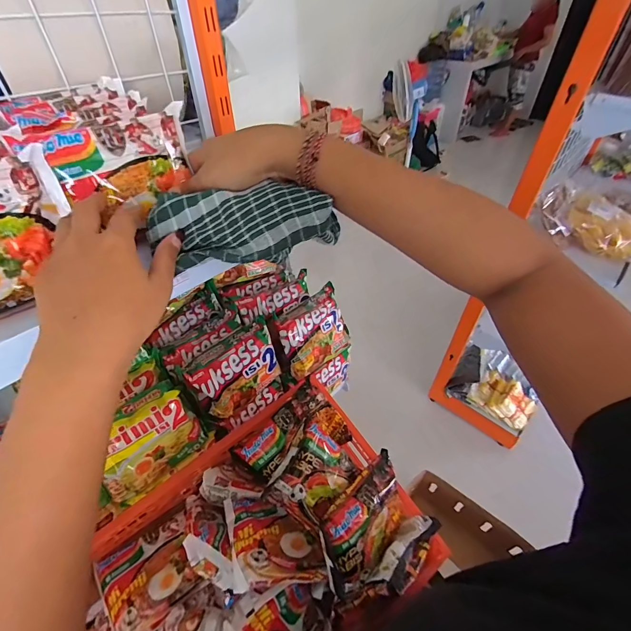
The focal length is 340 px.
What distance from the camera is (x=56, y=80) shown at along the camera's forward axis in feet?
1.279

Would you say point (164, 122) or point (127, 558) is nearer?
point (164, 122)

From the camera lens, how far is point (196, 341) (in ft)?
1.701

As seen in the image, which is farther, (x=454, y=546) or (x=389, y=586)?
(x=454, y=546)

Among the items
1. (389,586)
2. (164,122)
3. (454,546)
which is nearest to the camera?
(164,122)

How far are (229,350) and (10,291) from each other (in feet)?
0.893

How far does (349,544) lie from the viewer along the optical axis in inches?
14.19

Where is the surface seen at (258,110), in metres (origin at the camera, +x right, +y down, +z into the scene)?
(-0.371, -1.340, 2.216)

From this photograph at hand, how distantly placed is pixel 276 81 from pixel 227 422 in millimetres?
2301

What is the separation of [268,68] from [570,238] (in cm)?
197.3

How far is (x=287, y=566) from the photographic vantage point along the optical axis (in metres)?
0.370

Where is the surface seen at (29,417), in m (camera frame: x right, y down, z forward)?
(-0.146, 0.052, 0.174)

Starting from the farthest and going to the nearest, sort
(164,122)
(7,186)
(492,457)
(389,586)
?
1. (492,457)
2. (389,586)
3. (164,122)
4. (7,186)

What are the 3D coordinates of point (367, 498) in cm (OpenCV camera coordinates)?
(6.1, 21.3, 39.4)

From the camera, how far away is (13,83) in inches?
14.47

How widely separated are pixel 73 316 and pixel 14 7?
0.383 metres

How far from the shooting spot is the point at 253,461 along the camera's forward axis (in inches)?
17.19

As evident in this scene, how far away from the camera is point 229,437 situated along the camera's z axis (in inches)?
17.70

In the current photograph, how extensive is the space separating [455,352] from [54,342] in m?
1.365

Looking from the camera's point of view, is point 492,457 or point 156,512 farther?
point 492,457

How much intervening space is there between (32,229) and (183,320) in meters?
0.314

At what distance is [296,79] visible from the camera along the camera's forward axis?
2.200 meters

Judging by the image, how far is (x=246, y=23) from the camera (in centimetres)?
185.9
